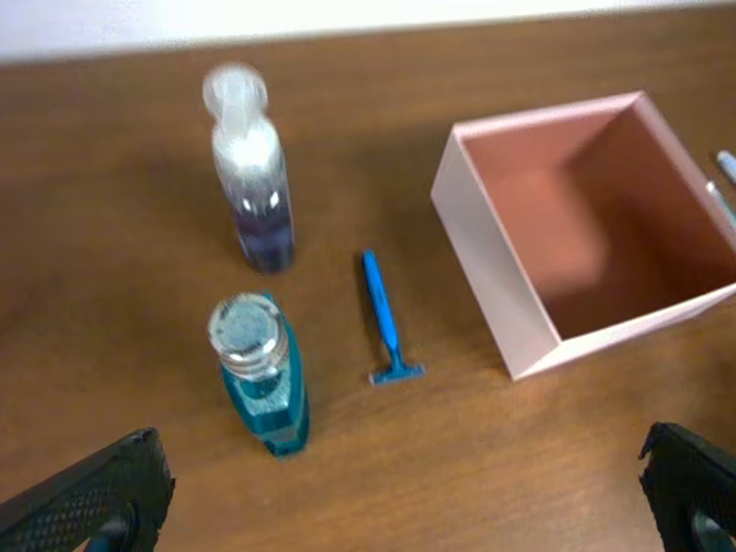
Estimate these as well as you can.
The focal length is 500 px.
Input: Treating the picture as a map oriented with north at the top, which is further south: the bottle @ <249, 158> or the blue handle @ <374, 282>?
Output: the blue handle
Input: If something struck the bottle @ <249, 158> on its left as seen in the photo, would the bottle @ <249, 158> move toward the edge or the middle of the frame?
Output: the middle
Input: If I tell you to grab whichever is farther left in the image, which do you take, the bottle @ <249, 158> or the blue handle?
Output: the bottle
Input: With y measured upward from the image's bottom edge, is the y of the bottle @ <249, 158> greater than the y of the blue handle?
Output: yes
